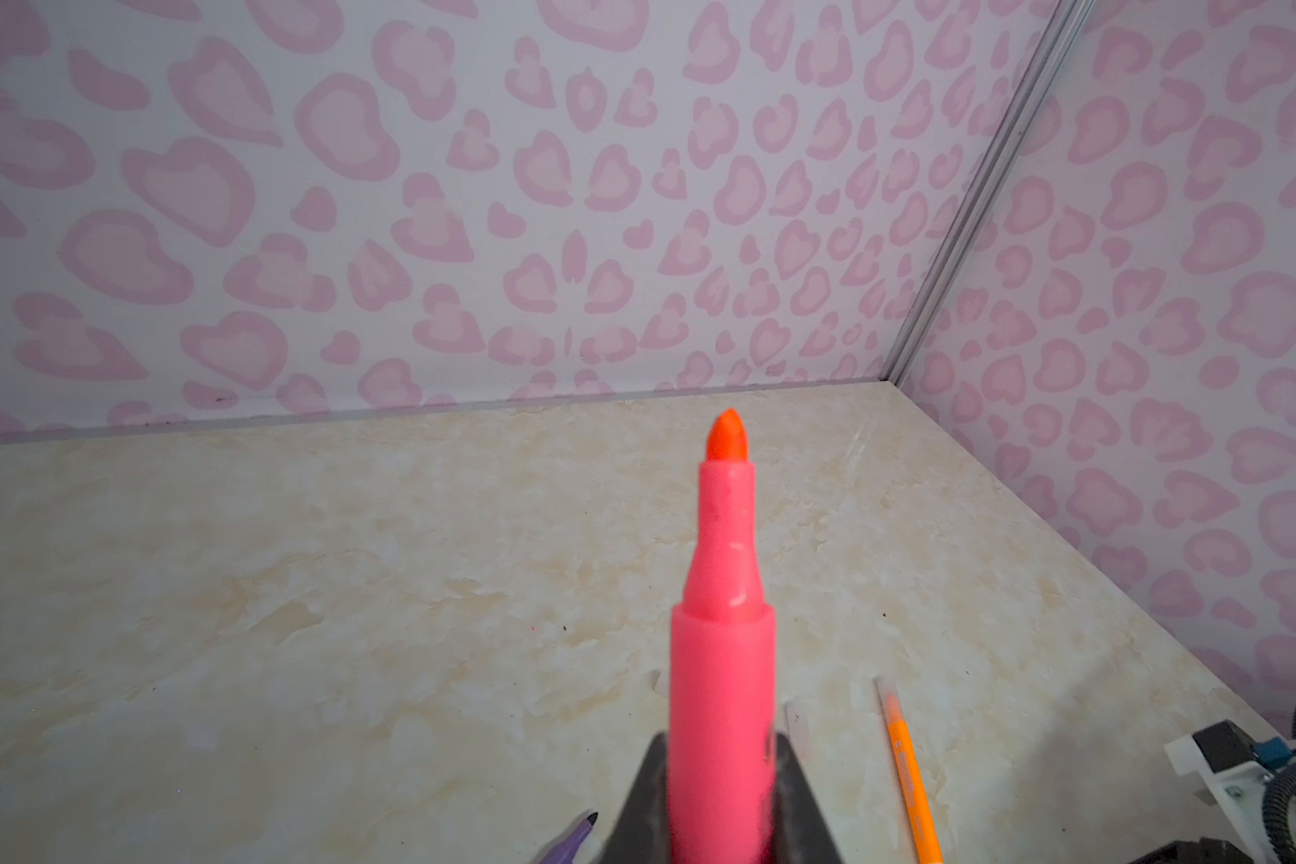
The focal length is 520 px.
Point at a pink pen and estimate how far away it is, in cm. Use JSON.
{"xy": [723, 631], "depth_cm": 6.7}
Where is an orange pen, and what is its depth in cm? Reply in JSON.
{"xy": [930, 855], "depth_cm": 35.7}
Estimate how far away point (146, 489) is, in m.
0.416
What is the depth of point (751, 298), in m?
0.725
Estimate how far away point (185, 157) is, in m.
0.394
